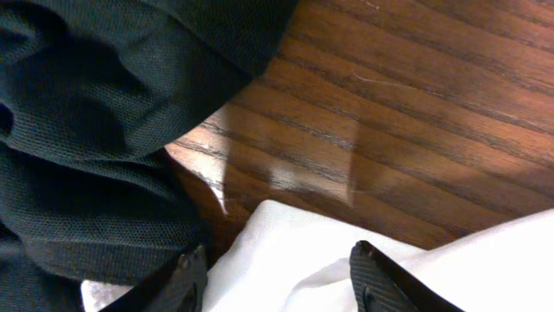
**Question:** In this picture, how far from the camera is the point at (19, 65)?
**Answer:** The point at (19, 65) sits about 3.1 in away.

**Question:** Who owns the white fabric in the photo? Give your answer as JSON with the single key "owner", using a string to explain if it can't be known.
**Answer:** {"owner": "can't tell from the photo"}

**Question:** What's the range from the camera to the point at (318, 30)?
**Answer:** Around 3.5 in.

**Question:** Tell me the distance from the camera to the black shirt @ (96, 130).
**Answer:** That's 3.3 in.

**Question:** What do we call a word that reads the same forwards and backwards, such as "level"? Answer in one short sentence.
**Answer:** It is called a palindrome.

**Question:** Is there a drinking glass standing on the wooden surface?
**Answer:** No, there is no drinking glass on the wooden surface.

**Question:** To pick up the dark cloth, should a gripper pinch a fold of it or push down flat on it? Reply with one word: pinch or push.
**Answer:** Pinch

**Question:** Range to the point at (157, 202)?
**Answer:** It's roughly 4.0 in from the lens.

